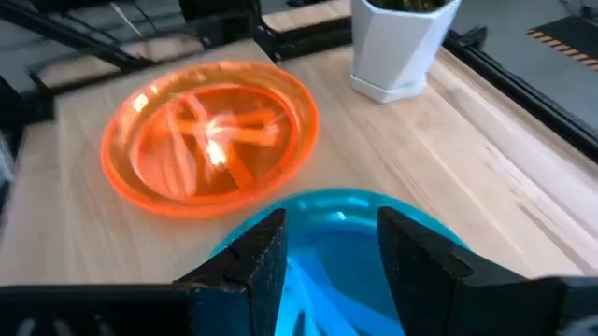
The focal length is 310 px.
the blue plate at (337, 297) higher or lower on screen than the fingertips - lower
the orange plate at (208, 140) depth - 235 millimeters
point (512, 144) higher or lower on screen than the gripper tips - higher
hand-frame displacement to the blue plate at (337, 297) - 7 millimeters to the right / 66 millimeters down / 32 millimeters forward
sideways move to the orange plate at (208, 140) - 85 millimeters to the left
